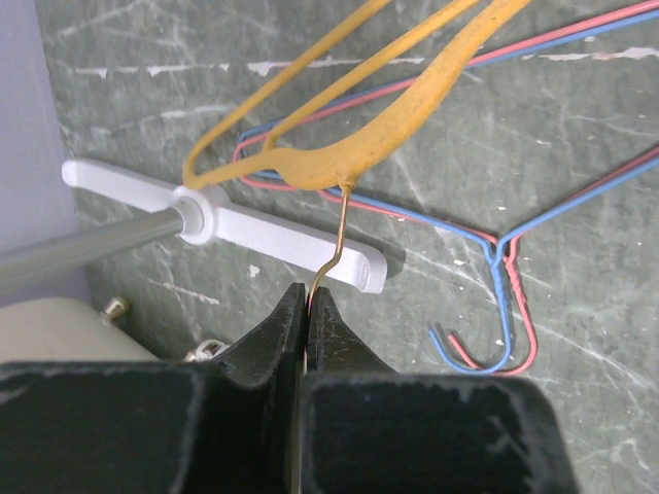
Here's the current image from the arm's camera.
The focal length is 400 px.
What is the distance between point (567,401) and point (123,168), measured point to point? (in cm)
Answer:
45.4 cm
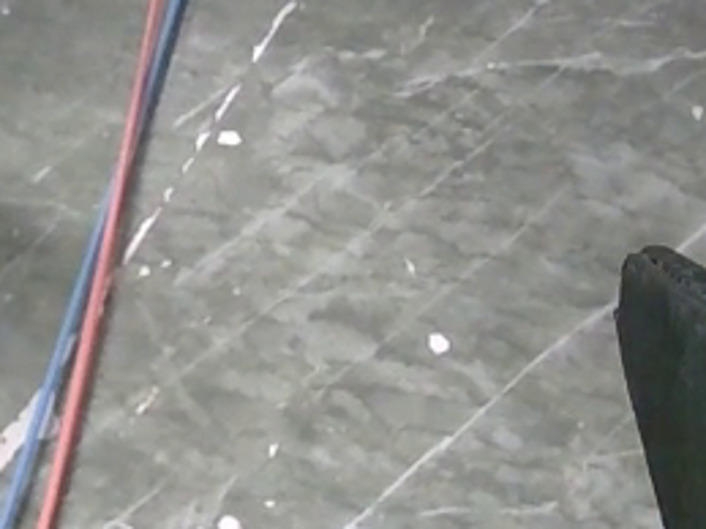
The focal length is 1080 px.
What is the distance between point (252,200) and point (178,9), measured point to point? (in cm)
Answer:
8.9 cm
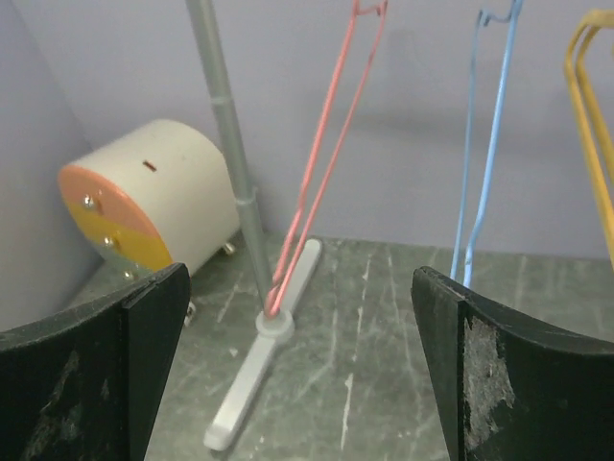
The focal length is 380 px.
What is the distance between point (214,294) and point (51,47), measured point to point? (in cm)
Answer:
47.6 cm
